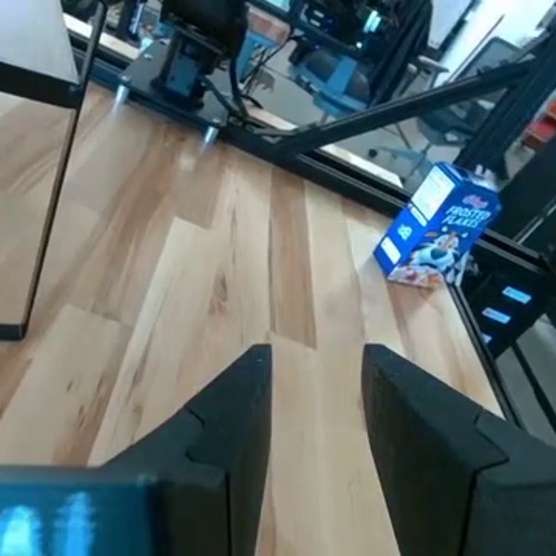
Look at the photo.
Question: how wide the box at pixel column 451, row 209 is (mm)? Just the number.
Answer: 82

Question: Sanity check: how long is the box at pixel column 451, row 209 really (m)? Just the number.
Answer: 0.128

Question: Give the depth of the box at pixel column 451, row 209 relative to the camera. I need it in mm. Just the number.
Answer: 476

